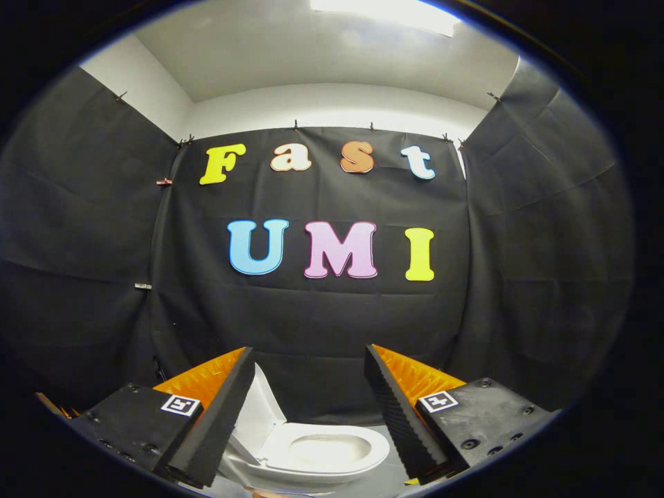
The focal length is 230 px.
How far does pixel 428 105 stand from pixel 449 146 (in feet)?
2.933

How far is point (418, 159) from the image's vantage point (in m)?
1.402

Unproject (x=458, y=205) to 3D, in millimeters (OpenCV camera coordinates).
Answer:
(815, -325, 1268)

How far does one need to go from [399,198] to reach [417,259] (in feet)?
1.356

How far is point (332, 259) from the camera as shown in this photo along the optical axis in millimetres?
1083

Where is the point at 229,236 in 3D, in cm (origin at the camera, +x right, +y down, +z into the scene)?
(-51.6, -7.5, 107.1)

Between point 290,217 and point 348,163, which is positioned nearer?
point 290,217

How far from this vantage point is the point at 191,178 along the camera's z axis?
121.2 centimetres

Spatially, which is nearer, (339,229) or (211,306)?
(211,306)

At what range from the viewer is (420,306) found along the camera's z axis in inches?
41.35

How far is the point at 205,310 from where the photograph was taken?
3.101ft

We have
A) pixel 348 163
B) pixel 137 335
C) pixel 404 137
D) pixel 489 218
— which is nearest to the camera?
pixel 137 335

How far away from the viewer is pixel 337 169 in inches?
51.35

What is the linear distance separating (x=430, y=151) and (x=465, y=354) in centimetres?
156.5

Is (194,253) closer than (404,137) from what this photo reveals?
Yes

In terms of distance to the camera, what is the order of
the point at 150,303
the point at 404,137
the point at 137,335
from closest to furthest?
the point at 137,335, the point at 150,303, the point at 404,137

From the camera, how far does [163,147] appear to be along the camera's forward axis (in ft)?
3.738

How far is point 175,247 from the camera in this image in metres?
1.015

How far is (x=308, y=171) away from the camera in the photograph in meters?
1.282

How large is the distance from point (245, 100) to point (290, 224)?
2.130 m

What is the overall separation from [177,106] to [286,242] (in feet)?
9.237

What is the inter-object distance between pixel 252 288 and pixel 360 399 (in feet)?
2.853

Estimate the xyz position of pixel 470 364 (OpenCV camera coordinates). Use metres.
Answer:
(0.747, 0.667, 0.871)
